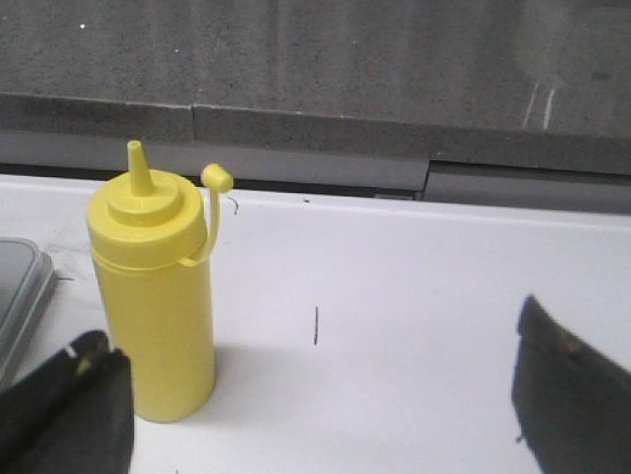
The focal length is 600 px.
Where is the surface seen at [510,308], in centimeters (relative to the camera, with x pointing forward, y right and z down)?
(50.4, 16.1, 5.8)

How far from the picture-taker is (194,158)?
57.7cm

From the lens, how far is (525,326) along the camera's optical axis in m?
0.11

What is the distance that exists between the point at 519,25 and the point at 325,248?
403 millimetres

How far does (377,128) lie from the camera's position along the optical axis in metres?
0.54

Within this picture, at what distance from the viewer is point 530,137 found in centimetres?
53.8

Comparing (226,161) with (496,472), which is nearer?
(496,472)

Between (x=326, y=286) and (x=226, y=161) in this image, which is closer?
(x=326, y=286)

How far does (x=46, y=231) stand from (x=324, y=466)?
0.32 meters

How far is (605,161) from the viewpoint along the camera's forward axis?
55.3 centimetres

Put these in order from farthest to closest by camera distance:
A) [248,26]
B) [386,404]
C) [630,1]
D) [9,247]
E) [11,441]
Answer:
[630,1]
[248,26]
[9,247]
[386,404]
[11,441]

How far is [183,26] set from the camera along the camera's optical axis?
2.157 ft

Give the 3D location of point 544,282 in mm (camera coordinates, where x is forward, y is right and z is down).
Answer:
(528, 198, 39)

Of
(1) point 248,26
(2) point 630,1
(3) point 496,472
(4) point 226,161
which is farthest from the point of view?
(2) point 630,1

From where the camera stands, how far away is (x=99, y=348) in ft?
0.34

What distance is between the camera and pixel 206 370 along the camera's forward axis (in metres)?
0.40

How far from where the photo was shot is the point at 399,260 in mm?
537

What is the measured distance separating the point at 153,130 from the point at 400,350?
0.29m

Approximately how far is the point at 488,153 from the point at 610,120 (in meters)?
0.12

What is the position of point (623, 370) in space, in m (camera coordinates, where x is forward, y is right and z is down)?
(0.092, 0.045, 0.020)

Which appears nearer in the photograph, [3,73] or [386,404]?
[386,404]

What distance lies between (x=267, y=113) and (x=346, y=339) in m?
0.21

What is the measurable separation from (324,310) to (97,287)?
0.604 feet
